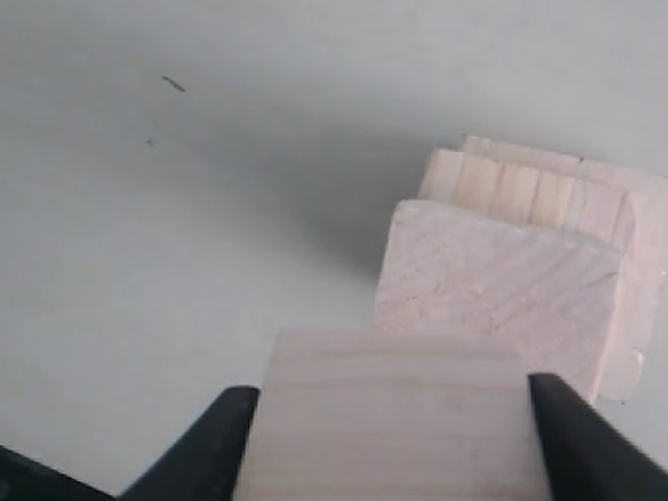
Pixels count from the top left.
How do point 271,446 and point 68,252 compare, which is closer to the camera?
point 271,446
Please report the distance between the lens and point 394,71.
roughly 35.2 cm
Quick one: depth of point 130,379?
roughly 40.4 cm
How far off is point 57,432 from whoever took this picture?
roughly 41.9 cm
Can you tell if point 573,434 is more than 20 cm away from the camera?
no
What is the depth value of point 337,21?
roughly 35.8 cm
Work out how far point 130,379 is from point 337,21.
roughly 21.5 cm
